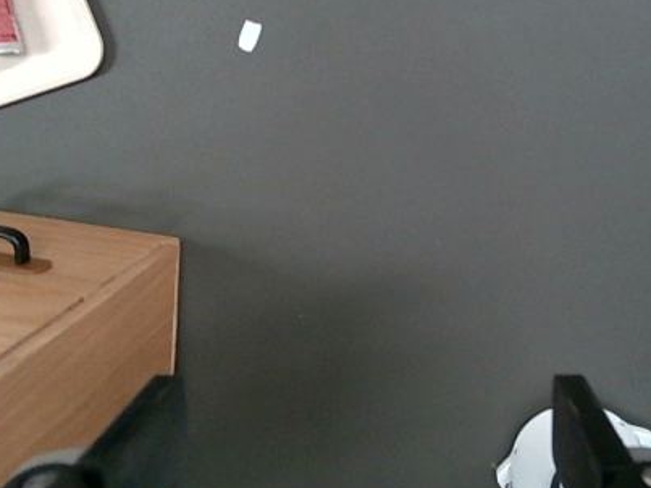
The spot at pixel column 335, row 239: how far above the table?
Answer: 0 millimetres
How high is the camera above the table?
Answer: 638 millimetres
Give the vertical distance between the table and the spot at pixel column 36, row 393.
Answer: 251 millimetres
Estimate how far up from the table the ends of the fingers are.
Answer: 500 millimetres
